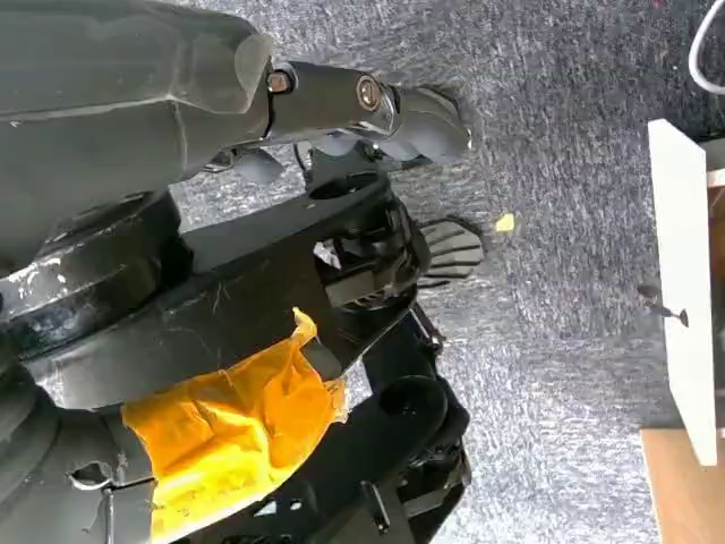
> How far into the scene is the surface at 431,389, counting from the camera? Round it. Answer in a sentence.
I'd estimate 16 inches.
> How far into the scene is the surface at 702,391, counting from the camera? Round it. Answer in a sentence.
I'd estimate 24 inches.
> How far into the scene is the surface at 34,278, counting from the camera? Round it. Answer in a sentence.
I'd estimate 7 inches.
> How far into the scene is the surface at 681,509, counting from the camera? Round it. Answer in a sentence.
I'd estimate 27 inches.
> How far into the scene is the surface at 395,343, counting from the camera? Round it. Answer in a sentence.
I'd estimate 19 inches.
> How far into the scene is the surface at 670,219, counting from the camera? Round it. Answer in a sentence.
I'd estimate 24 inches.
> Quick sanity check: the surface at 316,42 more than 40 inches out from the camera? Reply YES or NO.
NO
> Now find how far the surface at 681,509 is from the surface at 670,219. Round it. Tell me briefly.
Just about 16 inches.
